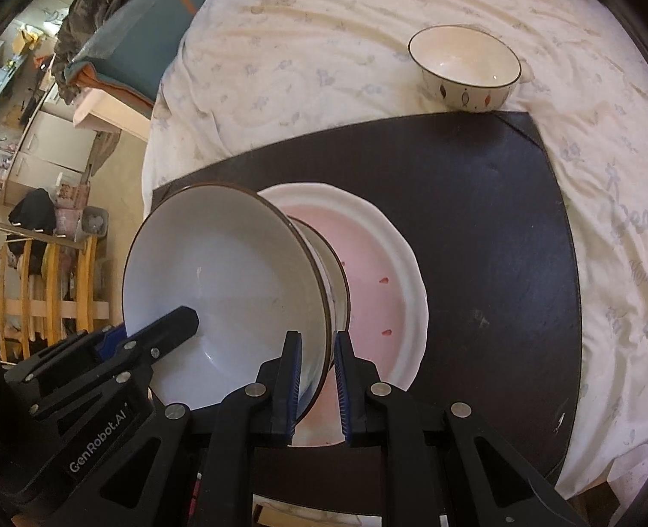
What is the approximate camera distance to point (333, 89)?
25.5 cm

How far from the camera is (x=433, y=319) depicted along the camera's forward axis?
189 millimetres

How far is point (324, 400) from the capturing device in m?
0.18

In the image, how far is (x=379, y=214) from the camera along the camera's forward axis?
0.17 m

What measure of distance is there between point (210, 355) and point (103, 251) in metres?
1.63

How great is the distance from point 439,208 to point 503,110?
142mm

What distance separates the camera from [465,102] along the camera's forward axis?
18.1 cm

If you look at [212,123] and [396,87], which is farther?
[212,123]

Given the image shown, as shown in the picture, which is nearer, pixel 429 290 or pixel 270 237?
pixel 270 237

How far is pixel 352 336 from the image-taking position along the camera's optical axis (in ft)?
0.62

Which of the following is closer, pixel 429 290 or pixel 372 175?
pixel 429 290

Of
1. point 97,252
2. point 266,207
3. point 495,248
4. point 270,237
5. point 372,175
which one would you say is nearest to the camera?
point 266,207

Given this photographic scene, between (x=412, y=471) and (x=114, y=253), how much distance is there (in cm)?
159.8

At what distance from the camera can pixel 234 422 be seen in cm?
6.0

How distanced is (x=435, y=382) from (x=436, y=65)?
32.1cm

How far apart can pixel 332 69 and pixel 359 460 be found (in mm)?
420

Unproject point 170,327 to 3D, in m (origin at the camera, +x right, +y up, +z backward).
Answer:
(-0.081, -0.033, -0.119)

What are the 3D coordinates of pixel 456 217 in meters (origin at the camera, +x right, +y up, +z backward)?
(0.108, 0.038, -0.195)

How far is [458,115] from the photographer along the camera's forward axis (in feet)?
0.67

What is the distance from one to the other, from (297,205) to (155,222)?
0.11 m

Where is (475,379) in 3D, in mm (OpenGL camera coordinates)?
(121, -90, -170)

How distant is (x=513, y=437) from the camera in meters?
0.15

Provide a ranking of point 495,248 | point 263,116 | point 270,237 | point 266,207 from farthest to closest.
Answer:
1. point 263,116
2. point 495,248
3. point 270,237
4. point 266,207
